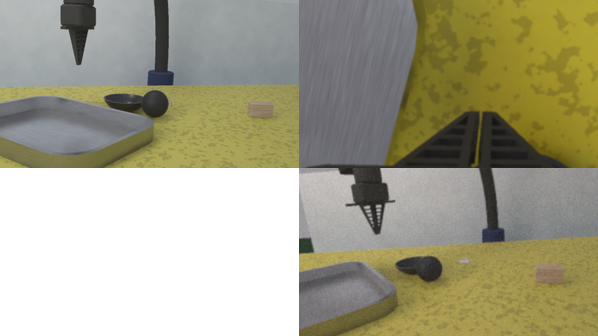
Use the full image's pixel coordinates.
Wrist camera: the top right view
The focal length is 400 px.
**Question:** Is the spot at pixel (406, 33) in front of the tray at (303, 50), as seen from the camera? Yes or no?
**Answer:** Yes.

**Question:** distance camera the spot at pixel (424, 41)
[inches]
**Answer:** 9.8 in.

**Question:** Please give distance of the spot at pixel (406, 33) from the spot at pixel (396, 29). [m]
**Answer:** 0.027 m.

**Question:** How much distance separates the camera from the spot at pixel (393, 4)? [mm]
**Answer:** 241 mm.

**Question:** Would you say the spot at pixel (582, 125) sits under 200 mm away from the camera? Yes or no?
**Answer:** No.

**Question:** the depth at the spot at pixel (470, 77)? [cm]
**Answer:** 25.4 cm.

